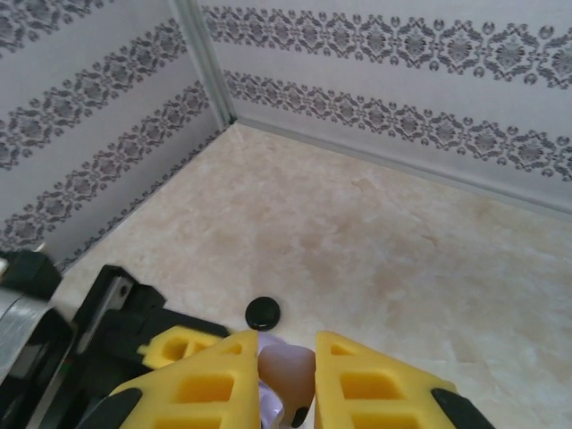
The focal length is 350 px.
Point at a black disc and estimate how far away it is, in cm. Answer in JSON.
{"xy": [263, 312], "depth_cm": 47.3}
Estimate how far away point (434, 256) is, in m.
0.497
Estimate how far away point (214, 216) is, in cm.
63.7
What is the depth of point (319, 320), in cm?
47.0
